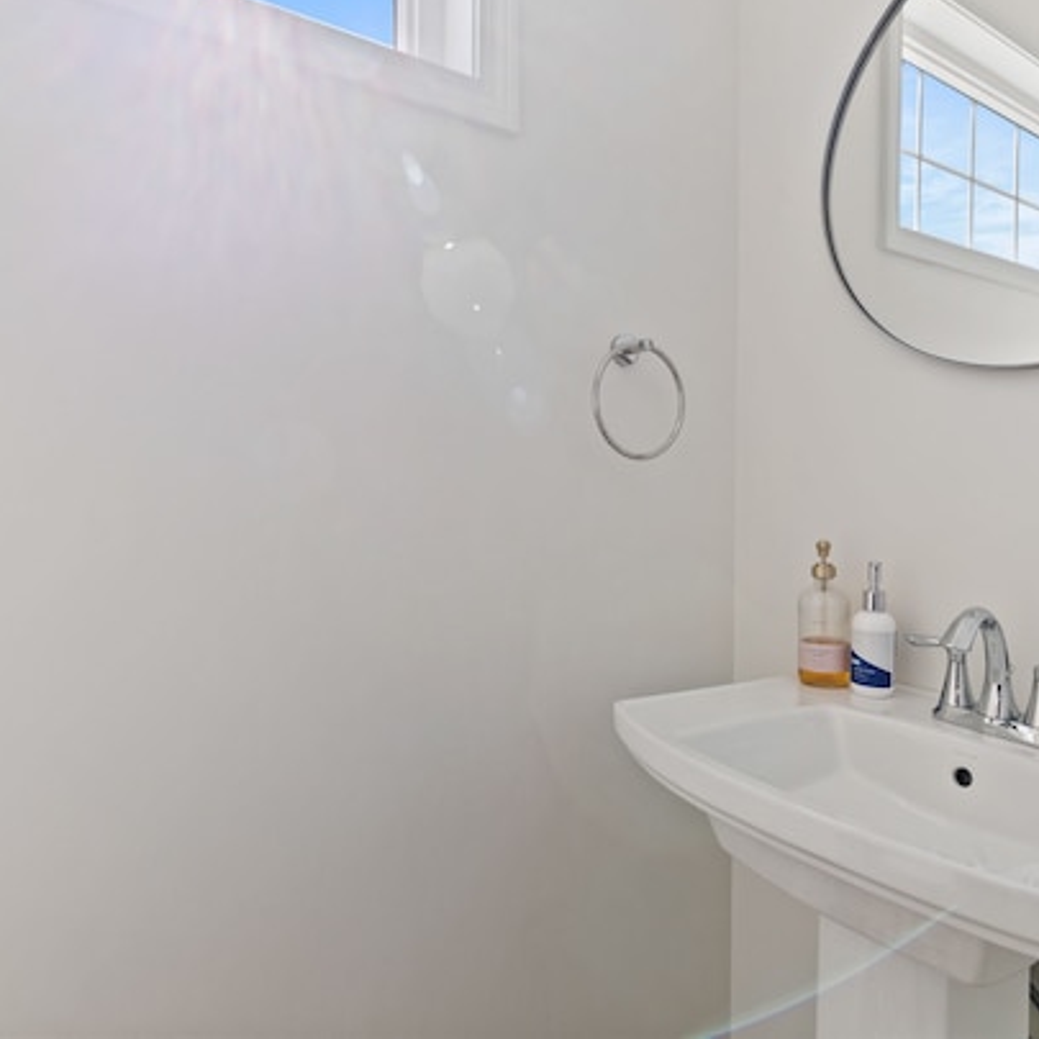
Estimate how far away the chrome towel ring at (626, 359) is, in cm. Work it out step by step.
Edge pixels: (638, 337), (638, 462)
Actual size ≈ 20.4 cm
Size in pixels = 462 − 337 = 125 px
Focal length ≈ 810 px
Depth = focal length × actual size / size in pixels = 810 × 20.4 / 125 = 132.2 cm
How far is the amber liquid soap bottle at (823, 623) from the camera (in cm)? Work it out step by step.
Edge pixels: (823, 540), (823, 688)
Actual size ≈ 22.5 cm
Size in pixels = 688 − 540 = 148 px
Depth = focal length × actual size / size in pixels = 810 × 22.5 / 148 = 123.1 cm
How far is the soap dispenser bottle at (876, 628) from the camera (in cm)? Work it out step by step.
Edge pixels: (876, 560), (871, 697)
Actual size ≈ 19.2 cm
Size in pixels = √((876 − 871)² + (697 − 560)²) = 137 px
Depth = focal length × actual size / size in pixels = 810 × 19.2 / 137 = 113.5 cm
